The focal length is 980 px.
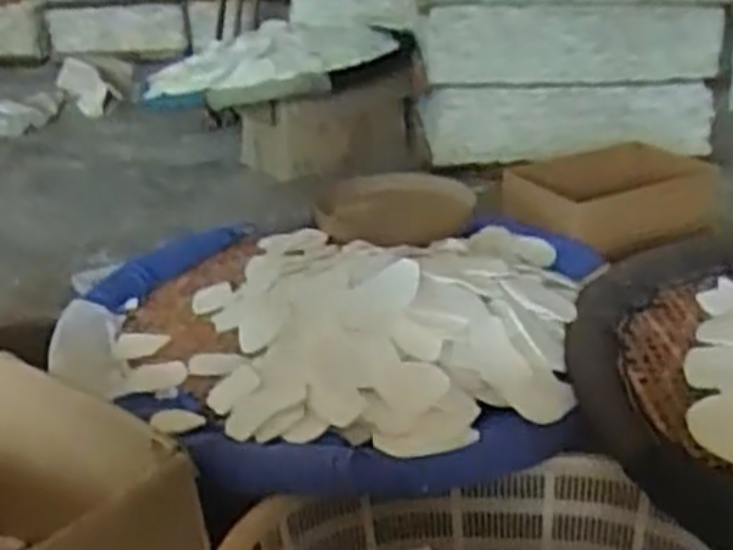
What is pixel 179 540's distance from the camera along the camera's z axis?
1.07 m

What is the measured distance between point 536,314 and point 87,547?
66.0cm

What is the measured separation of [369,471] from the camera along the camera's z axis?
1.18m

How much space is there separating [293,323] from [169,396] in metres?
0.20

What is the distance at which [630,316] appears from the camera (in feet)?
4.67

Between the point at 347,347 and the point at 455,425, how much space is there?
0.19 meters

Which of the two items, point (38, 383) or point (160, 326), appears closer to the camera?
point (38, 383)

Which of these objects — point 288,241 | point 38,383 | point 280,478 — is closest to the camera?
point 280,478

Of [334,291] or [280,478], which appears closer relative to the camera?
[280,478]

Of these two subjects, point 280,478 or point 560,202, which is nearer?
point 280,478

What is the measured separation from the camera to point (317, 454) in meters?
1.18

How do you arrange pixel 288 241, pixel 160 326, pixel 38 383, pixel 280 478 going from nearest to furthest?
pixel 280 478 → pixel 38 383 → pixel 160 326 → pixel 288 241

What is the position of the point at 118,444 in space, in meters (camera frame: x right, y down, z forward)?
(-0.304, 0.208, 1.214)

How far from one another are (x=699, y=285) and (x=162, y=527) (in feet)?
2.92

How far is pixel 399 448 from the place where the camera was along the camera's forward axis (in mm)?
1166

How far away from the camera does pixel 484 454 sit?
1.18 meters

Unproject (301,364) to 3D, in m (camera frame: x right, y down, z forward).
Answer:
(-0.085, 0.119, 1.293)

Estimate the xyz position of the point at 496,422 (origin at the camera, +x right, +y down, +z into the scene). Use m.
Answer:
(0.160, 0.182, 1.204)

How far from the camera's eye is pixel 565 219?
204.8 cm

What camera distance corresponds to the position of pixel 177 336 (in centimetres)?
168.6

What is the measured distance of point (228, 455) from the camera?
121.3cm

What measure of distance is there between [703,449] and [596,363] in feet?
0.73

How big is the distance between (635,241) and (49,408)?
1.26 meters
